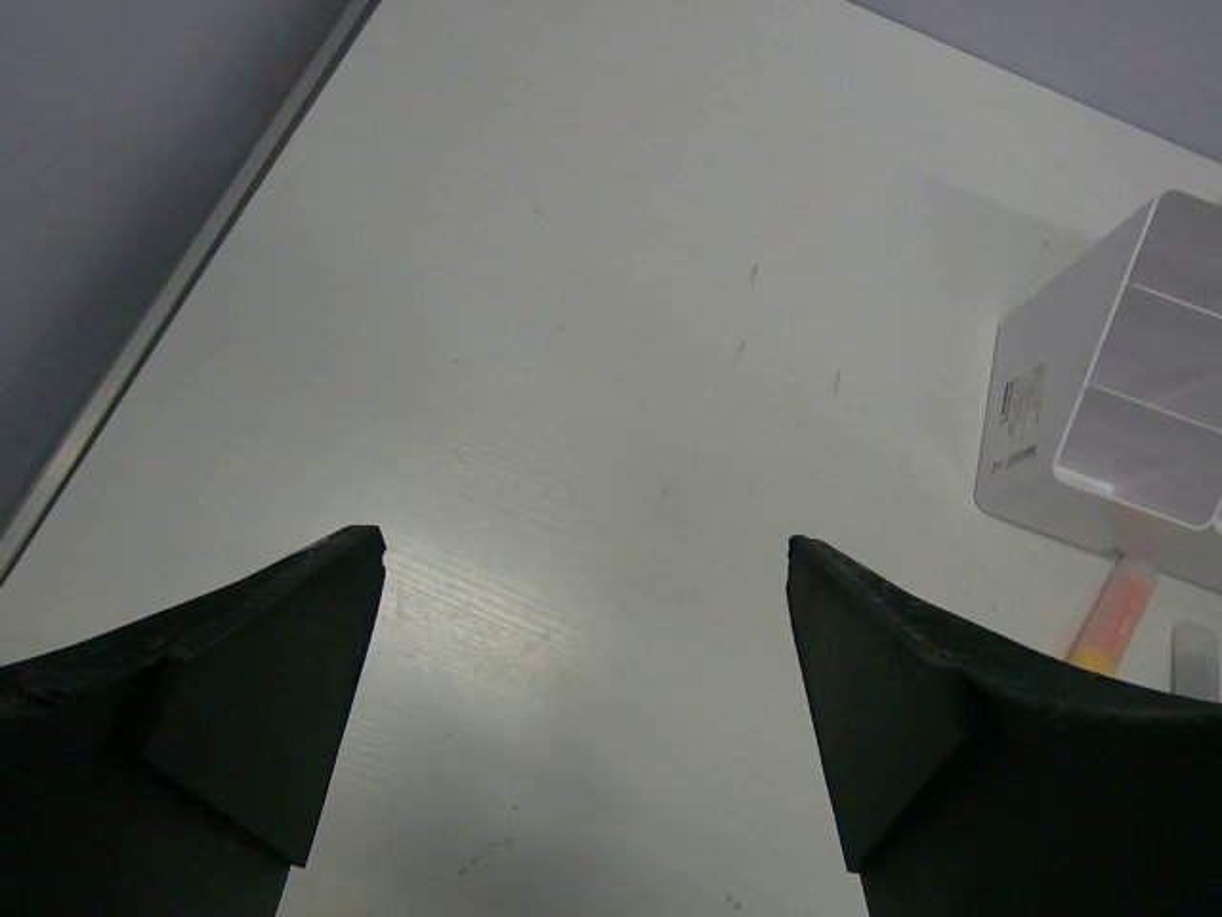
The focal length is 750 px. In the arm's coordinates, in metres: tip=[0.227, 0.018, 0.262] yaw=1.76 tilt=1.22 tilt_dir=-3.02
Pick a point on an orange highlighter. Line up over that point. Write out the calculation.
Orange highlighter: at (1100, 644)
Spot straight below the gripper: (511, 656)
Gap right in the image ≈ 0.334 m
Gap up in the image ≈ 0.009 m
Image right, in the arm's axes = (cos(yaw), sin(yaw)) = (cos(1.76), sin(1.76)) = (-0.188, 0.982)
Image up, in the arm's axes = (-sin(yaw), cos(yaw)) = (-0.982, -0.188)
Move = gap right · image right + gap up · image up = 0.334 · (-0.188, 0.982) + 0.009 · (-0.982, -0.188) = (-0.072, 0.326) m
Target = tip + move = (0.227, 0.018) + (-0.072, 0.326) = (0.155, 0.344) m
Distance to move = √((-0.072)² + 0.326²) = 0.334 m
Lined up before moving (within 0.02 m)? 0.334 ≥ 0.02, so no
